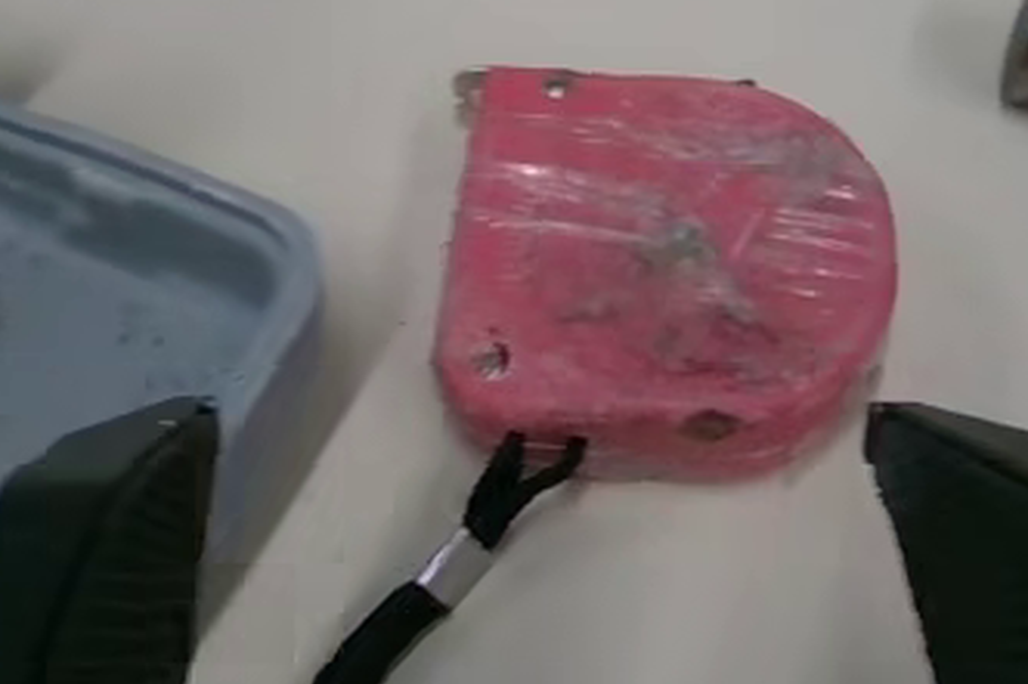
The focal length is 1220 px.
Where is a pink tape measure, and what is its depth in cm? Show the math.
Pixel: (673, 246)
Opposite edges: (451, 261), (892, 297)
Size in the image = √((892 − 451)² + (297 − 261)²) = 442 px
Actual size ≈ 5.5 cm
Distance from the camera = focal length × actual size ÷ size in the image = 1220 × 5.5 ÷ 442 = 15.2 cm
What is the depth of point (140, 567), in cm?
8.3
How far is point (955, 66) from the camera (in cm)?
18.2
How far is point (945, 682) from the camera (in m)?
0.094
